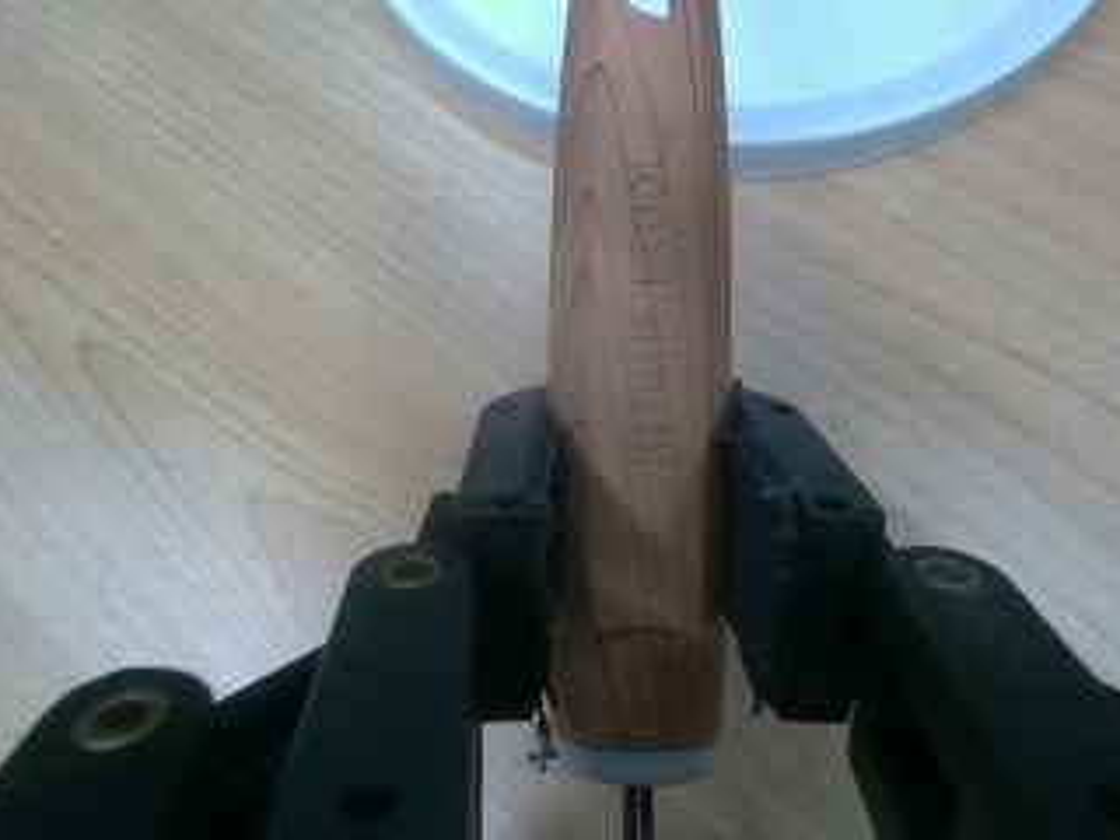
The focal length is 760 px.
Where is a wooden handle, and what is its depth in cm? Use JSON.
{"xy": [638, 260], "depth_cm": 9.4}
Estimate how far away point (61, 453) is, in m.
0.170
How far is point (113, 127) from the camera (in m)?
0.198
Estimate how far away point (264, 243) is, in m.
0.184
